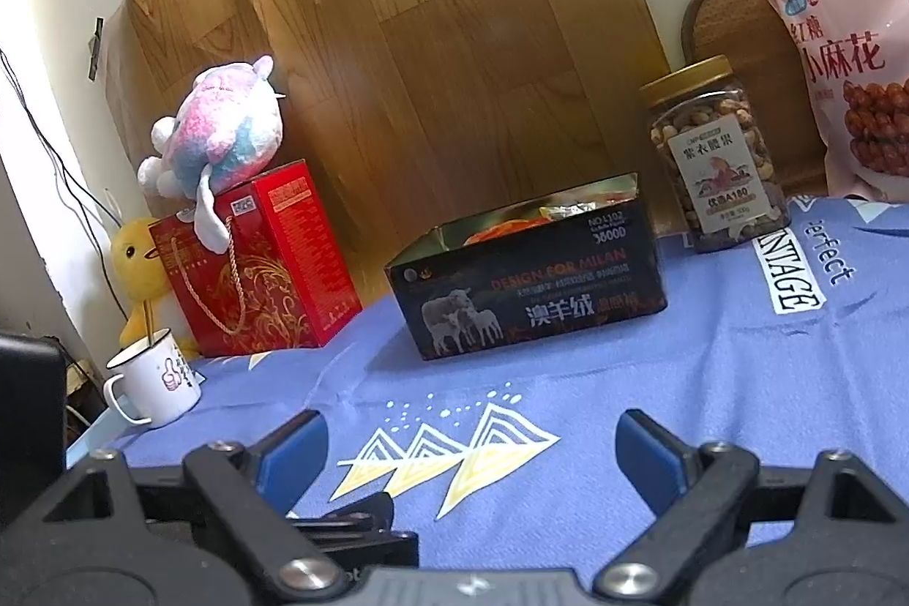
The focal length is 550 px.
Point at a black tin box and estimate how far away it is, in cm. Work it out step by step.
Location: (528, 287)
Opposite edges: (400, 306), (654, 239)
Size in the image = sqrt((654 - 400)**2 + (306 - 239)**2) = 263 px
True size ~ 20.1 cm
Distance from the camera = focal length * true size / size in the image = 550 * 20.1 / 263 = 42.0 cm
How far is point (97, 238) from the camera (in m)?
0.795
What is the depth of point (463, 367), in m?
0.409
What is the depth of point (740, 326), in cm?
29.0
